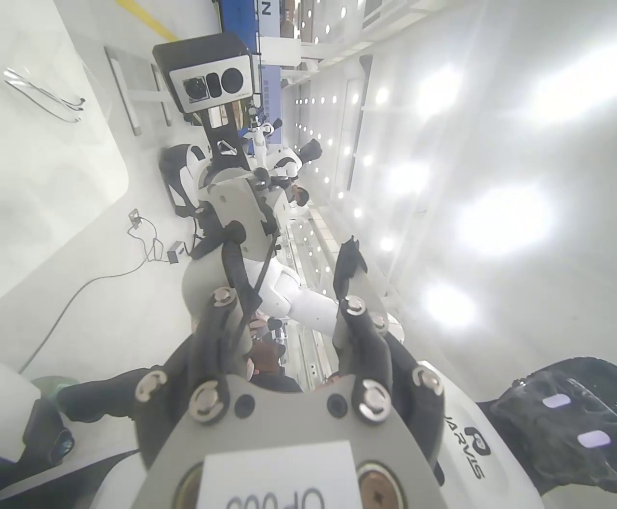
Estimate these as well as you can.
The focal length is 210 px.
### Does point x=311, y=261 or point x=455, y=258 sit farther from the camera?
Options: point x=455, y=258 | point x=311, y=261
point x=311, y=261

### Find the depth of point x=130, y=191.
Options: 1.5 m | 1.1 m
1.5 m

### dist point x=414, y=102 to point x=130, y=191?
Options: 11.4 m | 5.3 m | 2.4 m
5.3 m

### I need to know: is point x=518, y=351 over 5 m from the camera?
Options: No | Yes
No

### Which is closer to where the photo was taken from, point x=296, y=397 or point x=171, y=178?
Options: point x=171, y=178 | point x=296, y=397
point x=296, y=397

